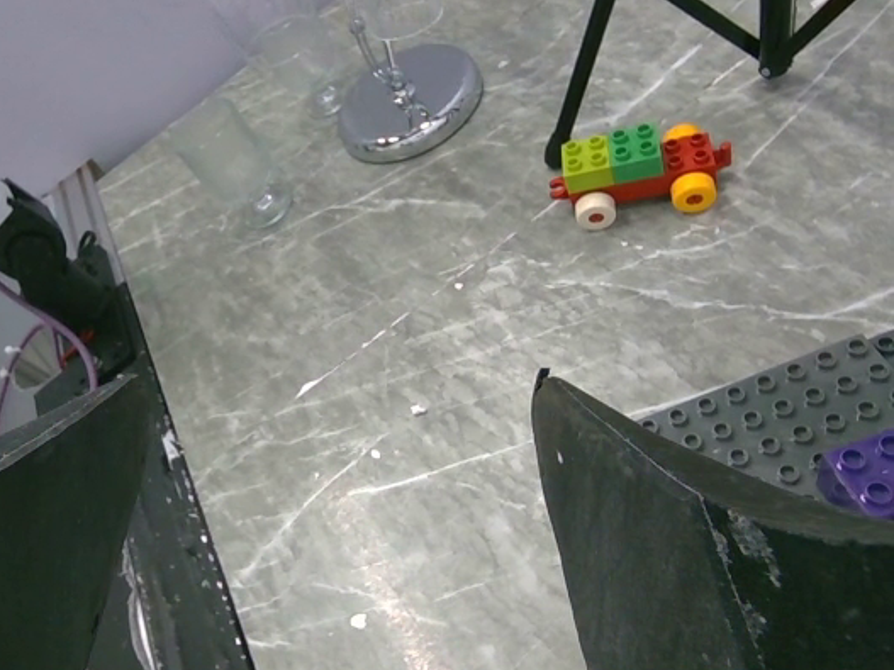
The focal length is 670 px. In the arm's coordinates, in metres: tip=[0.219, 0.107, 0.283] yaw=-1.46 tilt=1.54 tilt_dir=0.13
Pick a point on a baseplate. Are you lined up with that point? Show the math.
Baseplate: at (771, 423)
Going straight down, the gripper lands at: (571, 641)
Error right in the picture ≈ 0.123 m
Error up in the picture ≈ 0.091 m
Picture right, in the arm's axes = (cos(yaw), sin(yaw)) = (cos(-1.46), sin(-1.46)) = (0.111, -0.994)
Picture up, in the arm's axes = (-sin(yaw), cos(yaw)) = (0.994, 0.111)
Move = error right × picture right + error up × picture up = 0.123 × (0.111, -0.994) + 0.091 × (0.994, 0.111) = (0.104, -0.112) m
New position = tip + move = (0.219, 0.107) + (0.104, -0.112) = (0.323, -0.005) m
Distance to move = √(0.104² + (-0.112)²) = 0.153 m
Lined up (within 0.02 m)? 0.153 ≥ 0.02, so no
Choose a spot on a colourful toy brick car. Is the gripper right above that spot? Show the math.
Colourful toy brick car: at (620, 167)
Going straight down, the gripper lands at: (571, 641)
Error right in the picture ≈ 0.090 m
Error up in the picture ≈ 0.277 m
Picture right, in the arm's axes = (cos(yaw), sin(yaw)) = (cos(-1.46), sin(-1.46)) = (0.111, -0.994)
Picture up, in the arm's axes = (-sin(yaw), cos(yaw)) = (0.994, 0.111)
Move = error right × picture right + error up × picture up = 0.090 × (0.111, -0.994) + 0.277 × (0.994, 0.111) = (0.285, -0.059) m
New position = tip + move = (0.219, 0.107) + (0.285, -0.059) = (0.504, 0.048) m
Distance to move = √(0.285² + (-0.059)²) = 0.291 m
Lined up (within 0.02 m)? 0.291 ≥ 0.02, so no
